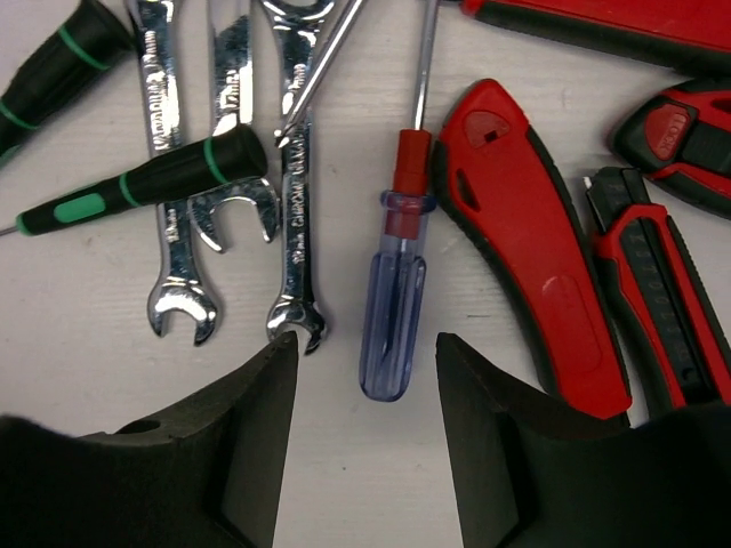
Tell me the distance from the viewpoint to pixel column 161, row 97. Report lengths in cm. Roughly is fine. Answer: Looks like 16cm.
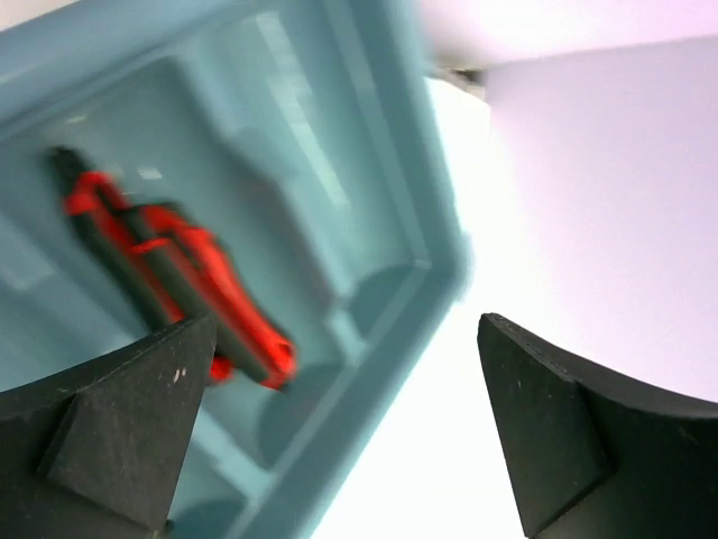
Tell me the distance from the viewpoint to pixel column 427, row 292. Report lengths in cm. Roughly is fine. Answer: Looks like 39cm.
